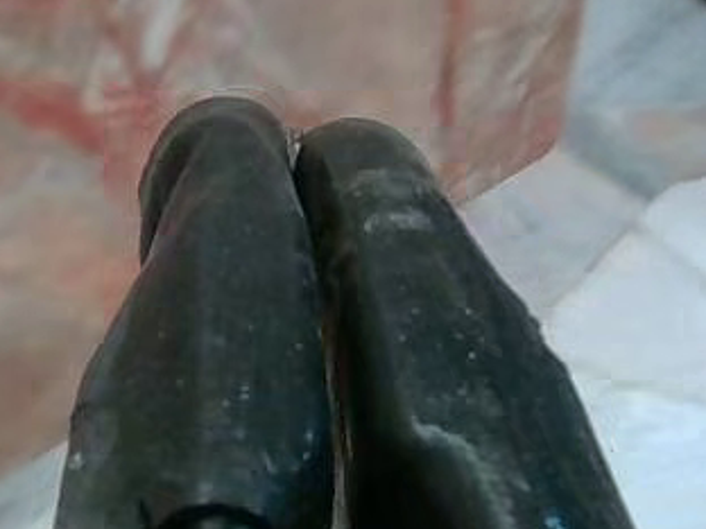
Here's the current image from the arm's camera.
Which is closest to the camera between pixel (641,204) and pixel (408,172)? Answer in a sentence. -> From the camera's viewpoint, the closer of pixel (641,204) and pixel (408,172) is pixel (408,172).
If I'm looking through this camera, how far away is pixel (32,132)? Report lengths in millimeters. Roughly is fine. Answer in a sentence. -> From the viewpoint of this photo, pixel (32,132) is 451 mm away.
Depth reading at pixel (460,150)? Report lengths in millimeters. Roughly is fine. Answer in a sentence. -> Measured from the camera, pixel (460,150) is 749 mm away.
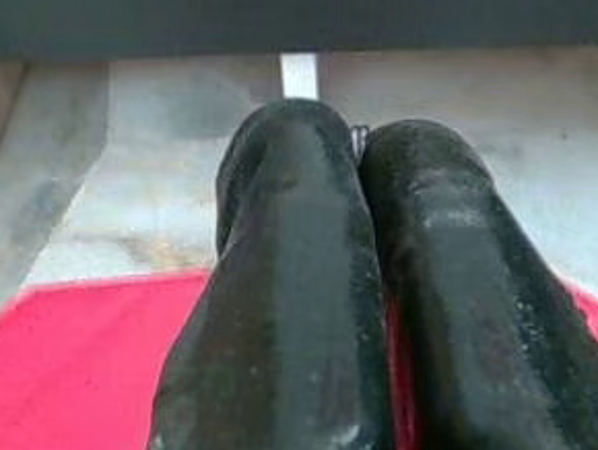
Which is closest to the camera between pixel (497,275) and pixel (508,95)? Answer in a sentence. -> From the camera's viewpoint, the closer of pixel (497,275) and pixel (508,95) is pixel (497,275).
If I'm looking through this camera, how far away is pixel (450,203)? Report lengths in millimeters. Roughly is fine. Answer in a sentence. -> From the viewpoint of this photo, pixel (450,203) is 74 mm away.
Depth reading at pixel (456,234)? Report lengths in millimeters. Roughly is fine. Answer in a sentence. -> Measured from the camera, pixel (456,234) is 70 mm away.
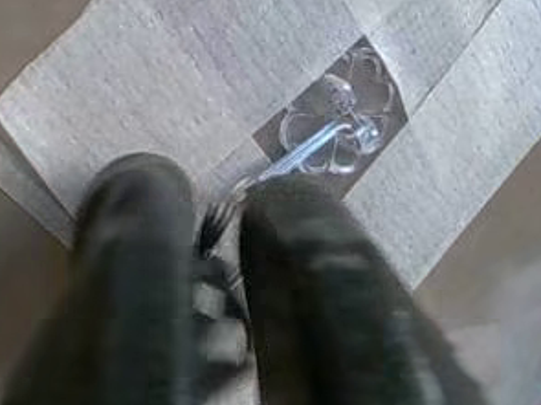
Which is closest to the camera between pixel (15,198) and pixel (246,184)? Answer in a sentence. -> From the camera's viewpoint, the closer of pixel (15,198) and pixel (246,184) is pixel (15,198).
If I'm looking through this camera, how far away is pixel (244,134)? Report lengths in millimeters. Roughly is fine. Answer in a sentence. -> From the viewpoint of this photo, pixel (244,134) is 118 mm away.
Depth reading at pixel (4,44)? Report lengths in millimeters. Roughly is fine. Answer in a sentence. -> Measured from the camera, pixel (4,44) is 90 mm away.
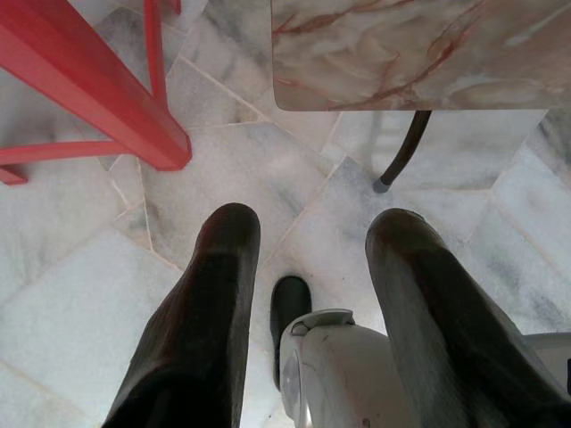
Which is closest to the camera between pixel (119,103) and pixel (316,370)? Answer in a sentence. -> From the camera's viewpoint, the closer of pixel (119,103) and pixel (316,370) is pixel (316,370).
If I'm looking through this camera, how far away is pixel (303,43)? Report lengths in millimeters. Roughly is fine. Answer in a sentence. -> From the viewpoint of this photo, pixel (303,43) is 259 mm away.
Depth reading at pixel (49,284)? Report lengths in millimeters. Roughly is fine. Answer in a sentence. -> Measured from the camera, pixel (49,284) is 629 mm away.
